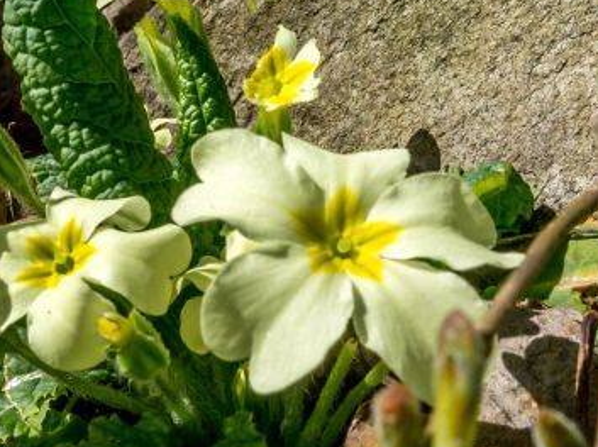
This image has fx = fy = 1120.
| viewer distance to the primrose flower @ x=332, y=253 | 90 millimeters |
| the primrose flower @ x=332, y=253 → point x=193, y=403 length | 33 millimeters |
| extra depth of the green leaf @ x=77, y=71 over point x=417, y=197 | 24 millimeters |
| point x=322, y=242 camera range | 91 millimeters |
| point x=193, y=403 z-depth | 117 millimeters |
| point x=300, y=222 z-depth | 90 millimeters |
